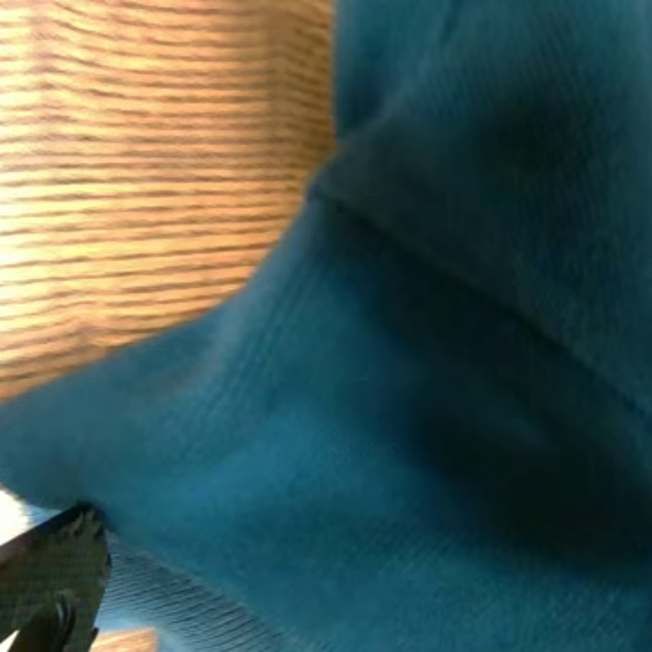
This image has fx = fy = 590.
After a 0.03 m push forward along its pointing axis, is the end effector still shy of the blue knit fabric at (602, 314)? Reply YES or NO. NO
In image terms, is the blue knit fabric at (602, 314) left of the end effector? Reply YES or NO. NO
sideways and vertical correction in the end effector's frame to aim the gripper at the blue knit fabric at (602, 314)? 0.034 m to the right, then 0.033 m up
